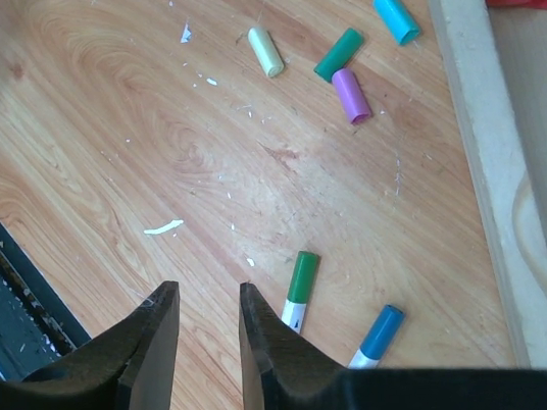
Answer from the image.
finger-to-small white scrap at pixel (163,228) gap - 17.2 cm
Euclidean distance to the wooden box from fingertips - 13.0 cm
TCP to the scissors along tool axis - not found
